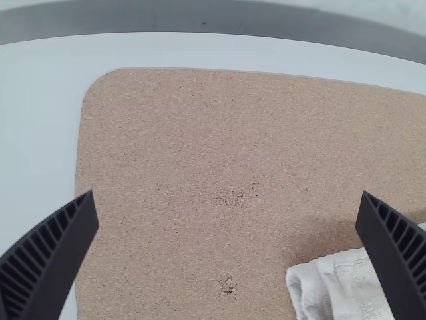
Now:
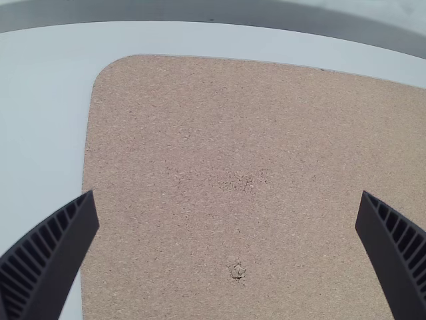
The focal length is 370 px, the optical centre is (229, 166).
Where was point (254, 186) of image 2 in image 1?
[245, 200]
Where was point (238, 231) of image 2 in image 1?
[229, 245]
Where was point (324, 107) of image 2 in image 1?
[316, 118]
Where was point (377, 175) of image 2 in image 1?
[370, 185]
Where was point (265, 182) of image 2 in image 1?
[256, 196]
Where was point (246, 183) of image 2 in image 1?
[237, 197]
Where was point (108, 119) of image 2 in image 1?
[99, 135]
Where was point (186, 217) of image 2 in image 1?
[177, 233]
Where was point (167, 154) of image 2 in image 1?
[157, 170]
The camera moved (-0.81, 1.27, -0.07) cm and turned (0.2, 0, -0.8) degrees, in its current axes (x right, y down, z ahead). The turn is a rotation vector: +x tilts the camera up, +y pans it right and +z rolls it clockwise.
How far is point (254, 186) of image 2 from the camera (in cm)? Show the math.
Match in image 1: (245, 200)
Lens distortion: small
Without the rotation = (245, 200) rotated by (-0.2, 0, 0.8) degrees = (245, 202)
Parallax in y = 202 − 186 = 16 px
Pixels from centre = 202 − 166 = 36 px
Depth = (focal length × move down − pixels from centre × move ahead) / parallax = (370 × 1.27 − 36 × (-0.07)) / 16 = (469.9 − (-2.52)) / 16 = 472.42 / 16 = 29.5 cm
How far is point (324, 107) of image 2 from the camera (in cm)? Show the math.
Match in image 1: (316, 118)
Lens distortion: small
Without the rotation = (316, 118) rotated by (-0.2, 0, 0.8) degrees = (317, 121)
Parallax in y = 121 − 107 = 14 px
Pixels from centre = 121 − 166 = -45 px
Depth = (focal length × move down − pixels from centre × move ahead) / parallax = (370 × 1.27 − (-45) × (-0.07)) / 14 = (469.9 − 3.15) / 14 = 466.75 / 14 = 33.3 cm
